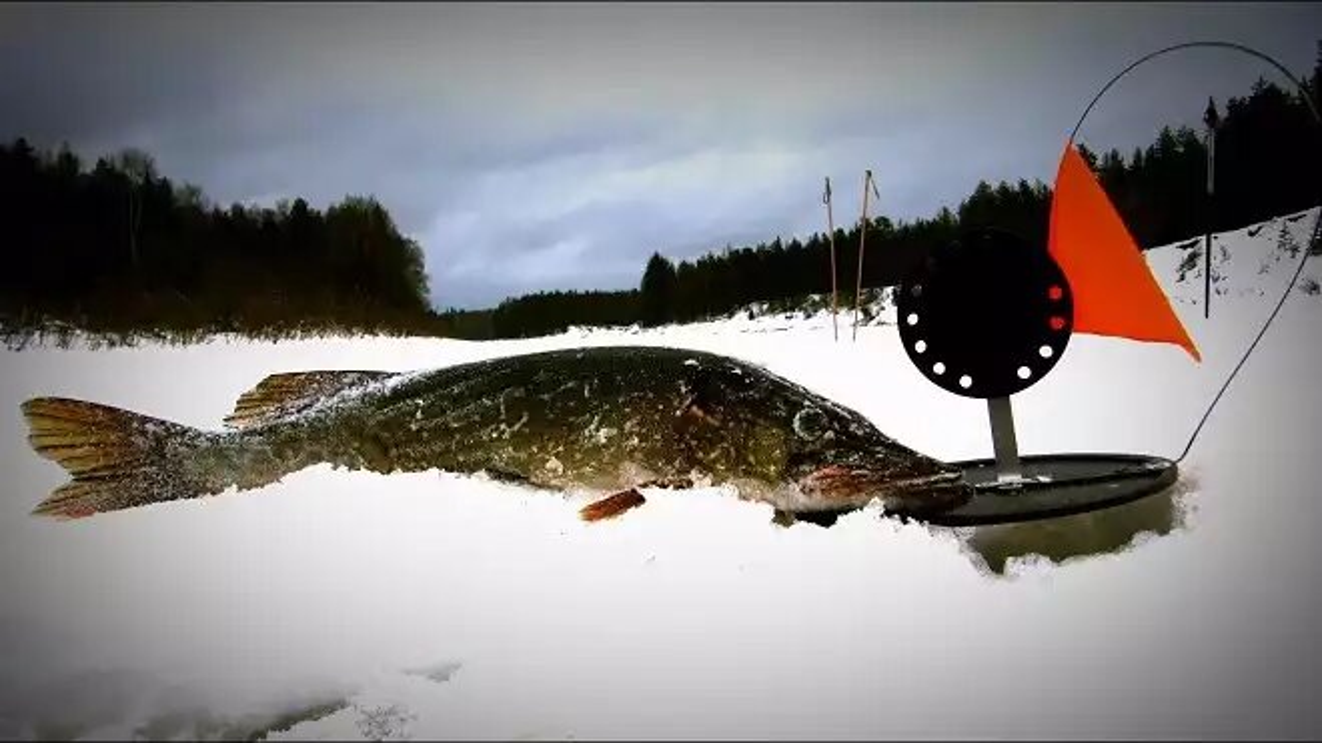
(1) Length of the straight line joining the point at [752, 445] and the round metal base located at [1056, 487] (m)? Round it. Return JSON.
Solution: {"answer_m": 0.21}
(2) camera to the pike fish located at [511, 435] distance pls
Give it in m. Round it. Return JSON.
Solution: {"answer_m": 0.73}
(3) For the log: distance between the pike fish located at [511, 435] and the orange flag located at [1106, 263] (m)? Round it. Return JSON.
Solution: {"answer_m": 0.49}
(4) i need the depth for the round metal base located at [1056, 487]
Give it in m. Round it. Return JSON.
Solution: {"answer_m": 0.64}
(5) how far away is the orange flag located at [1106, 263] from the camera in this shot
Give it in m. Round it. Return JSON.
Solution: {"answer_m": 0.76}
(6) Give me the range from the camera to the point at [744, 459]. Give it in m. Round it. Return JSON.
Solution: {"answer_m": 0.69}
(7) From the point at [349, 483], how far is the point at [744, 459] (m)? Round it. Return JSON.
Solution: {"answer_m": 0.30}
